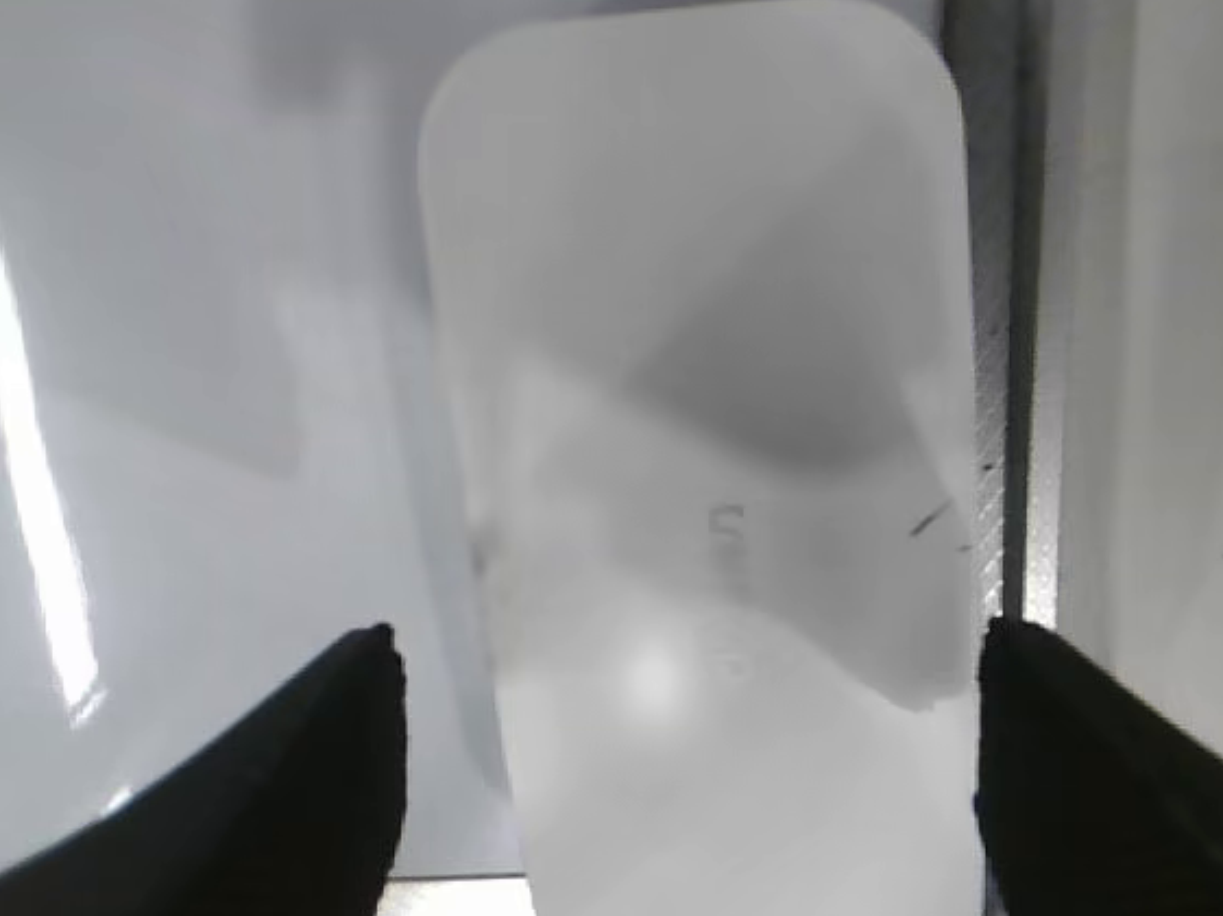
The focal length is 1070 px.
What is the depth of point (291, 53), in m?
0.143
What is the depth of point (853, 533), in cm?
12.6
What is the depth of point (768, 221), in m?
0.121
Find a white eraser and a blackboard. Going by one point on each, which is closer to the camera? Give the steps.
White eraser: at (703, 487), depth ≈ 12.5 cm
Blackboard: at (190, 422), depth ≈ 15.8 cm
Comparison: 12.5 < 15.8
Closer: white eraser
